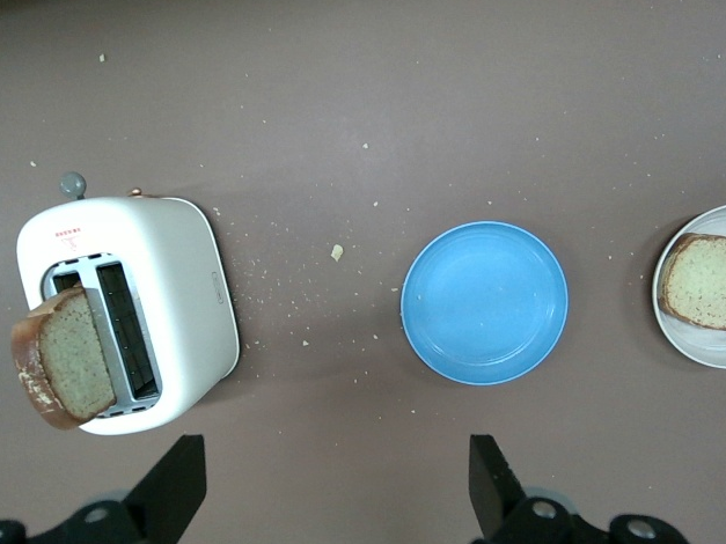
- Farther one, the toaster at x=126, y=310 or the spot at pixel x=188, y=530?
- the spot at pixel x=188, y=530
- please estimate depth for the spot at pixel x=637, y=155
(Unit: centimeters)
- 52.6 centimeters
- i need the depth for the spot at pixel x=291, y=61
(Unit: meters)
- 0.527 meters
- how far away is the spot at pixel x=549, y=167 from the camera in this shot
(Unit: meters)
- 0.531 meters
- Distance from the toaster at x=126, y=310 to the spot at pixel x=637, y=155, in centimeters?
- 58.4 centimeters
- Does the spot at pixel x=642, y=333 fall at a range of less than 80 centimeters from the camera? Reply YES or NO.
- YES
